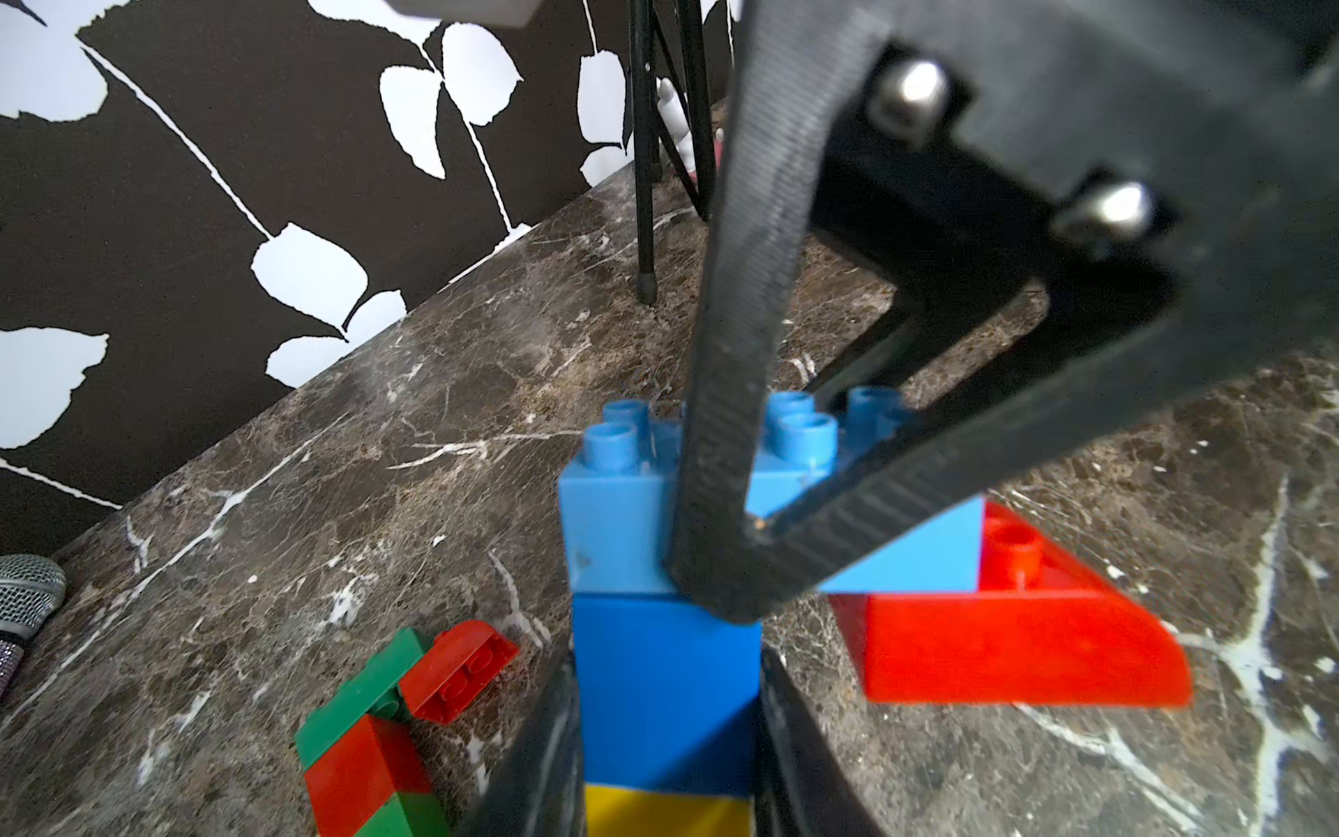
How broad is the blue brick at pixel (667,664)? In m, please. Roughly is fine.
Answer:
about 0.03 metres
